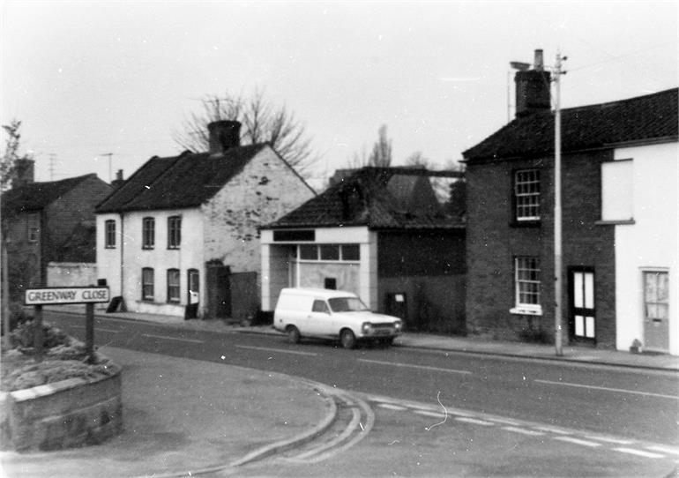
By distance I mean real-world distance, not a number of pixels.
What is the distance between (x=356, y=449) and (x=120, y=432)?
325cm

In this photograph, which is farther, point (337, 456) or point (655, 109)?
point (655, 109)

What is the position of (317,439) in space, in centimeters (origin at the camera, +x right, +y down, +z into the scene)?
(-31, 288, 1188)

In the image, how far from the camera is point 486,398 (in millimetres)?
15336

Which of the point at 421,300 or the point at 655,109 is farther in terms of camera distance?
the point at 421,300

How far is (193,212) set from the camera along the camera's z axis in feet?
134

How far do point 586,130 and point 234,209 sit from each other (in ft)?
67.2

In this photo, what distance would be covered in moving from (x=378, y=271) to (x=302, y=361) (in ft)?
34.7

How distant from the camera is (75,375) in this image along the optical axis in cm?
1085

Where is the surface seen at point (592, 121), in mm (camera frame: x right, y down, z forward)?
(7897, -3680, 25859)

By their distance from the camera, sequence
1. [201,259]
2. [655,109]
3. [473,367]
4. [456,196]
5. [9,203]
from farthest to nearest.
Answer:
1. [456,196]
2. [201,259]
3. [655,109]
4. [473,367]
5. [9,203]

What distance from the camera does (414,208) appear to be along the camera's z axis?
3447cm

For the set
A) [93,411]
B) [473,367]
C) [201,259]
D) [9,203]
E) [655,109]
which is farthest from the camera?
[201,259]

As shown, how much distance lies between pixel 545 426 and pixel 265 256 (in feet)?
84.3

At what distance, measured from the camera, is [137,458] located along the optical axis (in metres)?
10.0

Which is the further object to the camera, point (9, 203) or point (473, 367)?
point (473, 367)

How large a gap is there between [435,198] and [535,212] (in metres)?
12.5

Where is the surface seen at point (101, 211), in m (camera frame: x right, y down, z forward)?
(-13.53, -1.58, 47.09)

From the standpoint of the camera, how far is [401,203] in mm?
34312

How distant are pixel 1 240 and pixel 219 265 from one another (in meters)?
26.7

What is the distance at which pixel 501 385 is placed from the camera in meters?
16.9

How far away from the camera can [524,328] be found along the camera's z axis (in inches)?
1051

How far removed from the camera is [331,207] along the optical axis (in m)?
34.8
